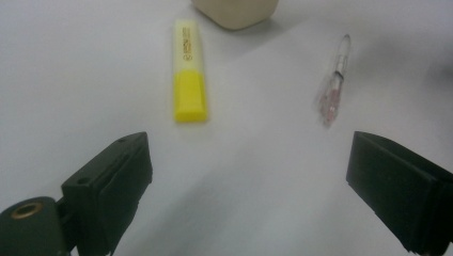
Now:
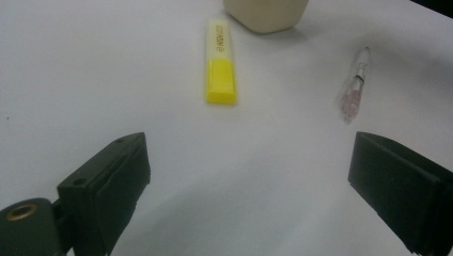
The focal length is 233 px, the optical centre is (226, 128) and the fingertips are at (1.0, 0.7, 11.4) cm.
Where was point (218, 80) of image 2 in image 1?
[186, 97]
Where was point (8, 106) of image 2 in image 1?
out of view
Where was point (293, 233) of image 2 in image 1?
out of view
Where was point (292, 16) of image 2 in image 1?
[265, 8]
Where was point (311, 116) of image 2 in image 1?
[289, 124]
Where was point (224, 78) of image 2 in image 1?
[193, 94]
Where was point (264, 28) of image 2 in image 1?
[236, 24]
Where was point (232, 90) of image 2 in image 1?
[201, 107]
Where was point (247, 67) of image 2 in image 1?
[218, 72]
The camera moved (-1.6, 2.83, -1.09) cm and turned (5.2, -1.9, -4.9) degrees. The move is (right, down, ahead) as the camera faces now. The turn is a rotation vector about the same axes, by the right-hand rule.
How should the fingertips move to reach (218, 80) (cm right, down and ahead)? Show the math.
In image 1: (186, 97)
Lens distortion: small
With the camera's turn undone = (186, 97) rotated by (-5.2, 1.9, 4.9) degrees = (196, 115)
Shift in y = 115 - 80 = 35 px
Pixels from centre = 115 - 128 = -13 px
Depth = (focal length · move down - pixels from centre · move ahead) / shift = (233 · 2.83 - (-13) · (-1.09)) / 35 = (659.39 - 14.17) / 35 = 645.22 / 35 = 18.4 cm
Right of the camera = (x - centre x) · depth / focal length = (218 - 226) · 18.4 / 233 = -0.6 cm
Down from the camera = (y - centre y) · depth / focal length = (80 - 128) · 18.4 / 233 = -3.8 cm
Offset = (right, down, depth) - fingertips = (-0.6, -3.8, 18.4) - (1.0, 0.7, 11.4) = (-1.6, -4.5, 7.0) cm
Between the fingers? no
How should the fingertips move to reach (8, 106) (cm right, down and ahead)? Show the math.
In image 1: out of view, so can't triangulate
Depth by eye ≈ 15.0 cm
Right of the camera ≈ -14.2 cm
Down from the camera ≈ -1.4 cm
Offset = (right, down, depth) - fingertips = (-14.2, -1.4, 15.0) - (1.0, 0.7, 11.4) = (-15.2, -2.1, 3.6) cm
Between the fingers? no
